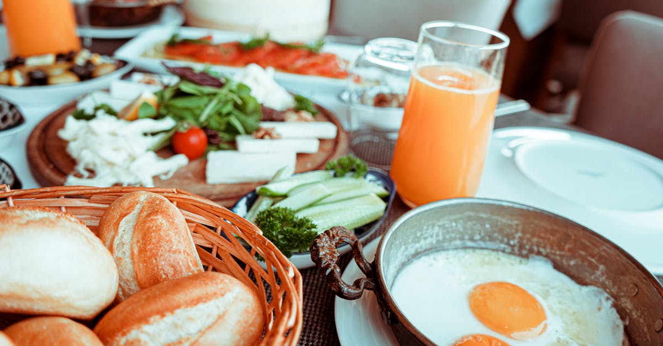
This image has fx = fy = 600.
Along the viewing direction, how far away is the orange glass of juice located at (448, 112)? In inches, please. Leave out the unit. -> 18.5
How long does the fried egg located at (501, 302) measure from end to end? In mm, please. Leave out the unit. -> 149
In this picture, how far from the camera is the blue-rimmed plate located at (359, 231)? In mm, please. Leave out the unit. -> 457
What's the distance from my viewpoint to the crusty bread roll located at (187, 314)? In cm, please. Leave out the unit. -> 31.3
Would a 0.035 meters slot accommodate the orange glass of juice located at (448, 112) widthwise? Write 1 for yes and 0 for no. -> 0
